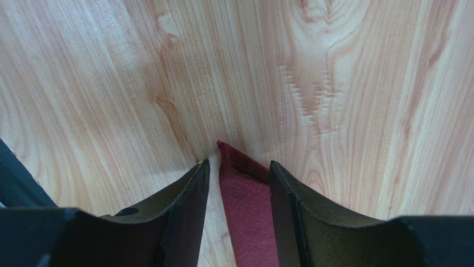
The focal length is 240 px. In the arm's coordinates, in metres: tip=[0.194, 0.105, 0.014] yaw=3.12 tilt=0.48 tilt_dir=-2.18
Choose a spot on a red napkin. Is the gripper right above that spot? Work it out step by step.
Red napkin: at (244, 176)
Where the gripper would land: (237, 162)
Offset right in the image ≈ 0.004 m
Offset up in the image ≈ -0.010 m
Image right, in the arm's axes = (cos(yaw), sin(yaw)) = (cos(3.12), sin(3.12)) = (-1.000, 0.022)
Image up, in the arm's axes = (-sin(yaw), cos(yaw)) = (-0.022, -1.000)
Move = offset right × image right + offset up × image up = 0.004 × (-1.000, 0.022) + (-0.010) × (-0.022, -1.000) = (-0.004, 0.010) m
New position = tip + move = (0.194, 0.105) + (-0.004, 0.010) = (0.190, 0.115) m
Length of the move = √((-0.004)² + 0.010²) = 0.011 m
Lined up (within 0.02 m)? 0.011 < 0.02, so yes
